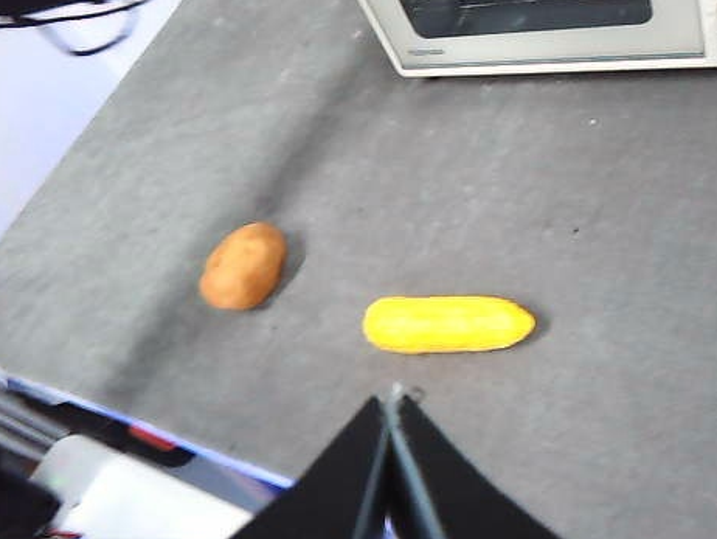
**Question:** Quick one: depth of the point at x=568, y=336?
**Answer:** Approximately 19.6 inches.

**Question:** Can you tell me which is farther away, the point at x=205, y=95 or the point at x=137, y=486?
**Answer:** The point at x=205, y=95.

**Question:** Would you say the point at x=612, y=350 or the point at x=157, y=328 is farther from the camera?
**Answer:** The point at x=157, y=328.

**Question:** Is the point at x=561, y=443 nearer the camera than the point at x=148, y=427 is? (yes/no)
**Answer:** Yes.

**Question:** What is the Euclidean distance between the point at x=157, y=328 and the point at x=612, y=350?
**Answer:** Approximately 17.5 inches.

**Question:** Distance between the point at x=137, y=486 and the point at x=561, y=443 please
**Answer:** Approximately 14.4 inches.

